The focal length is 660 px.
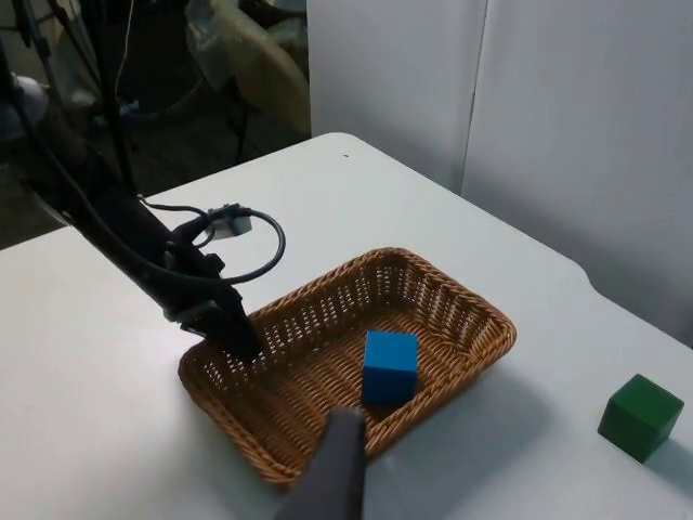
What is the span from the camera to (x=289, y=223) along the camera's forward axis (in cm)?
92.0

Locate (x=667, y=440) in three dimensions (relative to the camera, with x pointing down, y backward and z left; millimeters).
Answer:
(157, -646, -312)

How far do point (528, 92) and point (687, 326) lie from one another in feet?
1.17

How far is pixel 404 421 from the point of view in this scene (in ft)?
1.87

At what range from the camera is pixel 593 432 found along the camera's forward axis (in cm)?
65.1

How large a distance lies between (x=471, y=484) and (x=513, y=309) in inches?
10.11

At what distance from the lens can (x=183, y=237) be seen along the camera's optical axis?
0.57 m

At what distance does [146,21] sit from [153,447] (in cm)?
239.1

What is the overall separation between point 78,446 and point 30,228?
1.91 meters

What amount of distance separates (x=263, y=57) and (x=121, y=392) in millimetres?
1597

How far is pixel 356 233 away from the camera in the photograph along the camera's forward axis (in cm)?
90.5

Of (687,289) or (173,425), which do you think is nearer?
(173,425)

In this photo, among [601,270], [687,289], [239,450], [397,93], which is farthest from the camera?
[397,93]

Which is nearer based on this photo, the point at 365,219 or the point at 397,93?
the point at 365,219

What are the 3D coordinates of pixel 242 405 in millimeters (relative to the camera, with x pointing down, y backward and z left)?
(125, -652, 102)

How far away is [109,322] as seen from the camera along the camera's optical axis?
0.76 meters

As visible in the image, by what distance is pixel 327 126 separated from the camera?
129.0 cm

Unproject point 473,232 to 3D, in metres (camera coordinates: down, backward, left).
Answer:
(-0.064, -0.912, -0.177)

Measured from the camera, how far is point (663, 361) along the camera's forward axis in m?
0.73

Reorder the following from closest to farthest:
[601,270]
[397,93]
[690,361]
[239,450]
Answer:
[239,450], [690,361], [601,270], [397,93]

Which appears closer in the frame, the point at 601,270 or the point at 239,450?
the point at 239,450

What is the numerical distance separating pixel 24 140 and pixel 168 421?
0.30 metres

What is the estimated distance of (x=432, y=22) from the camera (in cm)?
95.7
